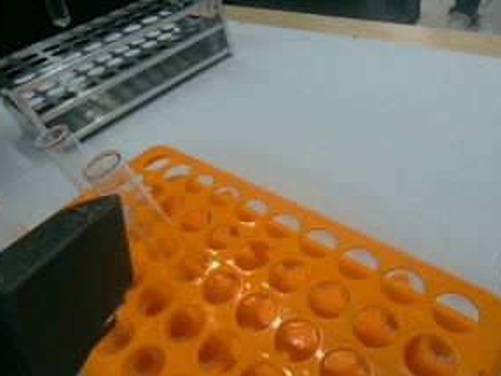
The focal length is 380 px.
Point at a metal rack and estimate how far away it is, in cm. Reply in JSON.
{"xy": [70, 83], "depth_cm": 36.2}
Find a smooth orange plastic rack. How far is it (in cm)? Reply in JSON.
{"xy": [322, 327], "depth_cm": 15.2}
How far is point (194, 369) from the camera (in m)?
0.149
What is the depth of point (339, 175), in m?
0.290
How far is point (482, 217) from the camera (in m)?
0.239
